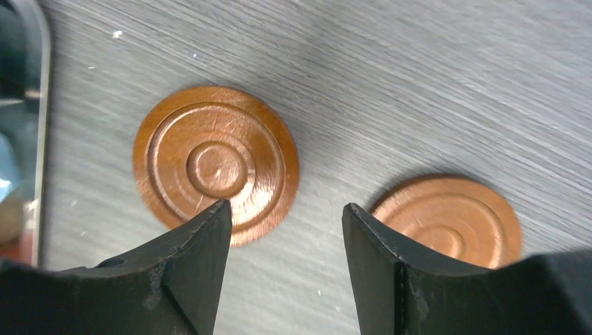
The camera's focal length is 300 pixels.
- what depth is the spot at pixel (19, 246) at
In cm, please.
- ~22.5cm
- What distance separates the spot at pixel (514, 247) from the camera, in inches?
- ~8.1in
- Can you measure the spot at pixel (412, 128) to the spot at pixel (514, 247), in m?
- ~0.110m
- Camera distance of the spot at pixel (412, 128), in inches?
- ~7.6in
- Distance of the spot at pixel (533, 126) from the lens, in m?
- ~0.190m
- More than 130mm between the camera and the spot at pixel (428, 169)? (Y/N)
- Y
